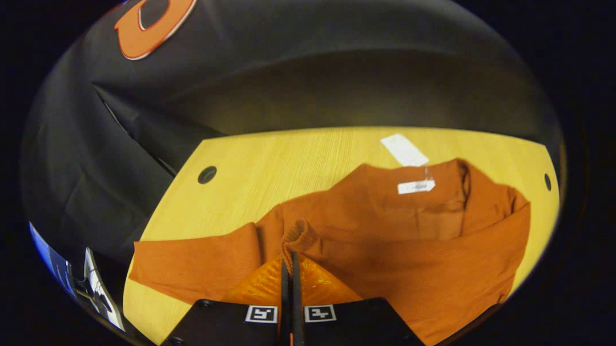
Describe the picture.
A fisheye view shows a black gripper holding part of a rusty orange garment with a white tag, spread out on a light wooden table with black cloth behind it.

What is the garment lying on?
A light wooden table

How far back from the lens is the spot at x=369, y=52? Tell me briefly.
Looks like 0.196 meters.

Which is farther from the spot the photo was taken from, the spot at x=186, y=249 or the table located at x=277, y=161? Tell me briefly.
The table located at x=277, y=161 lies farther out.

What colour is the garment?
Rusty orange

